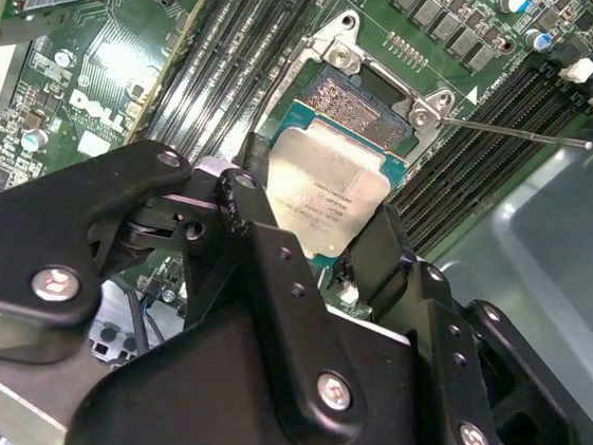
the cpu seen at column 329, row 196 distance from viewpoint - 144 millimetres.
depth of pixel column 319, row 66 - 183 millimetres.
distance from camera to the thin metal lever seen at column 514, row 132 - 150 millimetres.
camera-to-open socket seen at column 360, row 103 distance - 189 millimetres.
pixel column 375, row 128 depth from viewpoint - 195 millimetres.
